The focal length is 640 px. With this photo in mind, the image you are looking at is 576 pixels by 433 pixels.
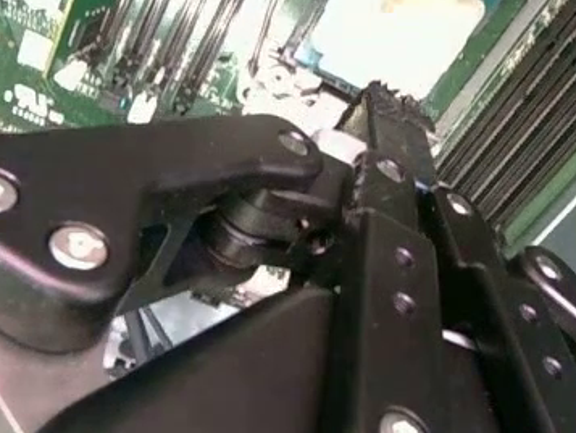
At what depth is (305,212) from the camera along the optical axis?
0.360ft

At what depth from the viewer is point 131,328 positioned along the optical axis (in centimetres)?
24.0

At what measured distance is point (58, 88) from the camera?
0.724ft

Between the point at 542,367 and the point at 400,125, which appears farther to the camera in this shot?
the point at 400,125

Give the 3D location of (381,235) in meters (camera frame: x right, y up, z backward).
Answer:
(0.014, -0.003, -0.095)

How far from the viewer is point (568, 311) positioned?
107 millimetres

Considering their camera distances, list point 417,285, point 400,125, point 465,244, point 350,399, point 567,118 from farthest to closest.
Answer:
point 567,118 > point 400,125 > point 465,244 > point 417,285 > point 350,399

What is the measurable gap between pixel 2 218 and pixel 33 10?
158 mm

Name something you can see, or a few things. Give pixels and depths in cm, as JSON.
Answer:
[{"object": "cpu", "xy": [392, 23], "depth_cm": 18.9}]

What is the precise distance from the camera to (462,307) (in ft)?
0.332

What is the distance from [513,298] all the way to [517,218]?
150 mm

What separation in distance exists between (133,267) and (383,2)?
138 millimetres

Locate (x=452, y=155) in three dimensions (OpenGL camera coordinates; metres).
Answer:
(0.058, 0.021, -0.222)

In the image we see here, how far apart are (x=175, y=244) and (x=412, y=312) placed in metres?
0.039

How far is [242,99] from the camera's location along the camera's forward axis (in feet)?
0.711

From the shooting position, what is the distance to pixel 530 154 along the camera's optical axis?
0.220 metres

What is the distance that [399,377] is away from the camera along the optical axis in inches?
2.77

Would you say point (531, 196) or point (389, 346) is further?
point (531, 196)
